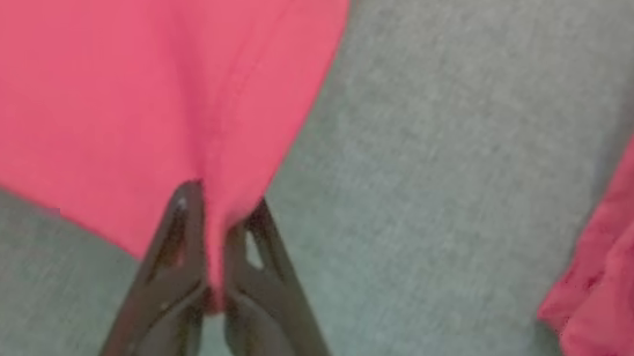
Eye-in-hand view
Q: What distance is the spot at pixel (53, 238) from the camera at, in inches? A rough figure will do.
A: 6in
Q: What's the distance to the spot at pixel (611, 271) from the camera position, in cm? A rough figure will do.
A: 17cm
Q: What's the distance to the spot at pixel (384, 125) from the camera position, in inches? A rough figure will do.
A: 7in
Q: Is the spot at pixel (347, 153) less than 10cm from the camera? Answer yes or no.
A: no
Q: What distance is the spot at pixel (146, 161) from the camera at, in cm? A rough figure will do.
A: 14cm
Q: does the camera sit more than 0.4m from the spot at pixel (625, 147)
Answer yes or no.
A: no
